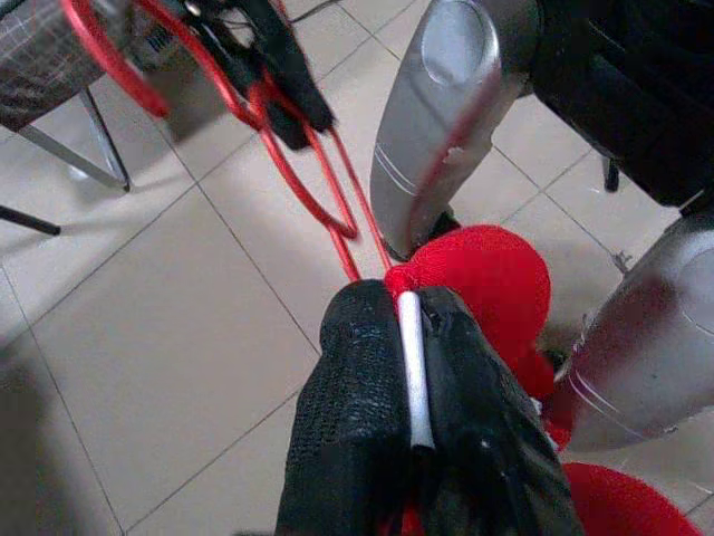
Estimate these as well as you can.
What's the z-distance of the point at (537, 34) from the camera?
(A) 29.4 cm
(B) 15.1 cm

A

Tell me the distance from the viewpoint to the point at (640, 433).
(A) 22.0 cm
(B) 14.5 cm
(C) 33.5 cm

C

What's the camera depth reading for the point at (427, 59)?
(A) 19.1 cm
(B) 11.1 cm
(C) 32.8 cm

C

